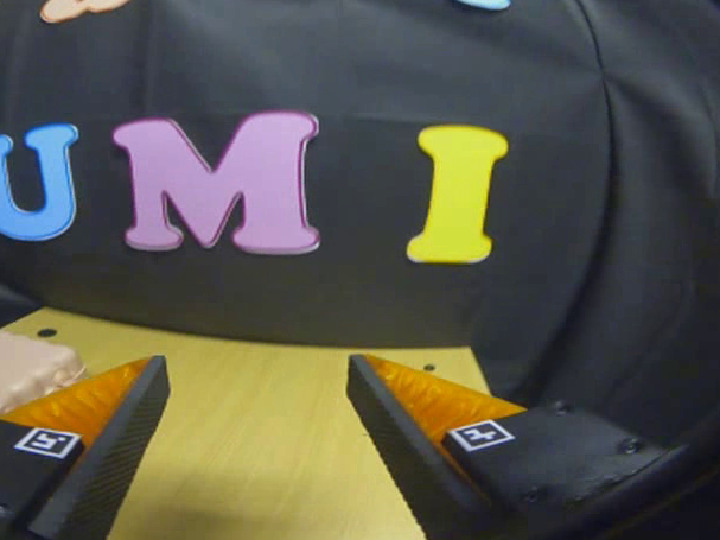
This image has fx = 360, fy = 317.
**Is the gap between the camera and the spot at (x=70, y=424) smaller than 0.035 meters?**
No

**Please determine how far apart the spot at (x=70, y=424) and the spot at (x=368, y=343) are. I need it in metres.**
Around 0.712 meters

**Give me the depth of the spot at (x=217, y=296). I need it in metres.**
Around 0.674 meters

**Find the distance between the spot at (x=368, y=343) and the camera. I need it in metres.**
Around 0.765 meters

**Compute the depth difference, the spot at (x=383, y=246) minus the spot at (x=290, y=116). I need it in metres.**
Around 0.126 meters

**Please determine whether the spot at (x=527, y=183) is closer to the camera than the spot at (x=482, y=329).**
Yes

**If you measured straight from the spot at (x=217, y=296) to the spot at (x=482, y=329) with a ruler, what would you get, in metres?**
Around 0.586 meters

